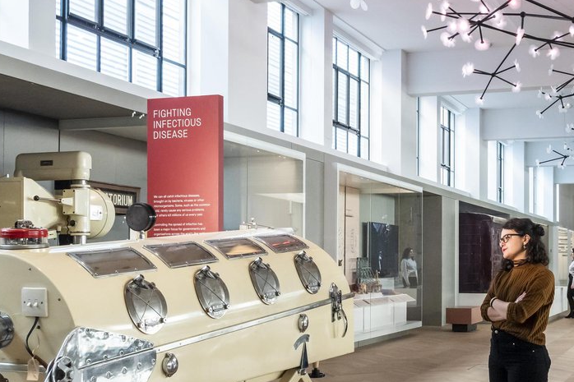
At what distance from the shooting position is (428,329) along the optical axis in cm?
1588

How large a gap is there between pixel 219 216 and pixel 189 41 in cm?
498

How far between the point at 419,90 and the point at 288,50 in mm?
4461

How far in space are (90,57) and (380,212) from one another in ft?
19.0

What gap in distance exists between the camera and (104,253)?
3063 mm

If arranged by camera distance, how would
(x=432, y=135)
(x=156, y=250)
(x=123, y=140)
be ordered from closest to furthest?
1. (x=156, y=250)
2. (x=123, y=140)
3. (x=432, y=135)

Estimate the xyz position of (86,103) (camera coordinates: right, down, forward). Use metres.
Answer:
(-1.67, -0.73, 7.28)

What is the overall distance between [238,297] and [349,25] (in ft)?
40.6

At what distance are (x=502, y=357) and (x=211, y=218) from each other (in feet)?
10.2

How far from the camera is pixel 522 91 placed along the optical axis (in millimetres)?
19749

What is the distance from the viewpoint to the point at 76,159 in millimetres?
6550

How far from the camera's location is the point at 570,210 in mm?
37593

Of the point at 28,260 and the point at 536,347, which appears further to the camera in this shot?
the point at 536,347

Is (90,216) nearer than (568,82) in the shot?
Yes

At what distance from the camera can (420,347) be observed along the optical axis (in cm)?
1285

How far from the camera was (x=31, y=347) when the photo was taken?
2718 mm

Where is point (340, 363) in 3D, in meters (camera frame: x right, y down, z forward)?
(0.72, 2.29, 10.94)

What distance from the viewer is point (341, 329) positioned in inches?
163

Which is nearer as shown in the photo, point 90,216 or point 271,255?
point 271,255

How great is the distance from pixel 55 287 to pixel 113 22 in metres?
7.75

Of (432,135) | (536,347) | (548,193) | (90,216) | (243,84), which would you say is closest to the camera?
(536,347)

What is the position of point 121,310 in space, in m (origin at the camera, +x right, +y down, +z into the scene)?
(-0.55, 0.41, 2.86)

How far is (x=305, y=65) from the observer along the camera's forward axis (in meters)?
14.2
